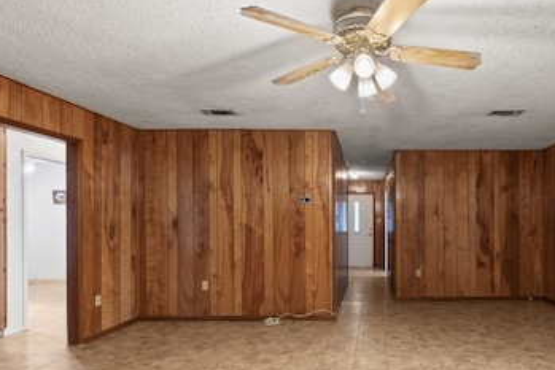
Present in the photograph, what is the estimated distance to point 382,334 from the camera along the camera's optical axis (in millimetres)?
4156

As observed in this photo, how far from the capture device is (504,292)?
5.73 m

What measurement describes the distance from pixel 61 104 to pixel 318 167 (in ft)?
8.86

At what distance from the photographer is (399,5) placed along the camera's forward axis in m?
1.74

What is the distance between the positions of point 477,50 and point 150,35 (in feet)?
7.02

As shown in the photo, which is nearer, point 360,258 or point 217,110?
point 217,110

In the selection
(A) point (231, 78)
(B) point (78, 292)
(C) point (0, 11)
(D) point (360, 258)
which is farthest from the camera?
(D) point (360, 258)

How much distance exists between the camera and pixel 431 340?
3780 mm

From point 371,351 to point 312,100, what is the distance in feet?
8.23

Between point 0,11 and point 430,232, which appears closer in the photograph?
point 0,11

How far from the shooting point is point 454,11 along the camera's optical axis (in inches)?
85.7

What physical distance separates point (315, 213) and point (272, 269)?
2.96ft

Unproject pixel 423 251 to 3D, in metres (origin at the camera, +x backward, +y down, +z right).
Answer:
(-6.12, 1.11, 2.44)

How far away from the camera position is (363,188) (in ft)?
35.2

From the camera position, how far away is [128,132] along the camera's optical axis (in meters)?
5.43

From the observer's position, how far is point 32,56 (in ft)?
10.9

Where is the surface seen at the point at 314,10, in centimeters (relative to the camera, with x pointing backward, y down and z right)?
(-230, -94, 23)

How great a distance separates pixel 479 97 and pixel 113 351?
4302mm

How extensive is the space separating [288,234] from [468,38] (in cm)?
326

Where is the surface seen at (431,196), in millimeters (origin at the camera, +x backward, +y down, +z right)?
(-6194, 188, 2578)

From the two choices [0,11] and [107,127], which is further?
[107,127]

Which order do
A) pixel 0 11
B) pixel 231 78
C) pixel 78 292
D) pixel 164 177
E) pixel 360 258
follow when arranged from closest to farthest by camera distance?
pixel 0 11 → pixel 231 78 → pixel 78 292 → pixel 164 177 → pixel 360 258

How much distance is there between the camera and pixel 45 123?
4.19m
